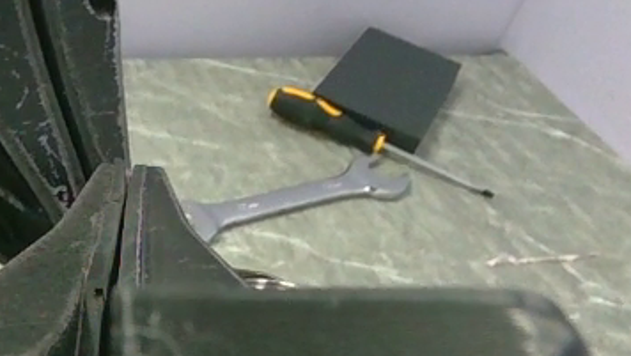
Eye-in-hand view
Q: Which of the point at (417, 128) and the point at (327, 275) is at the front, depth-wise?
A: the point at (327, 275)
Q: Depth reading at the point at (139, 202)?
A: 0.117 meters
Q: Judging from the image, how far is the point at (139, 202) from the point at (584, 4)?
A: 0.781 meters
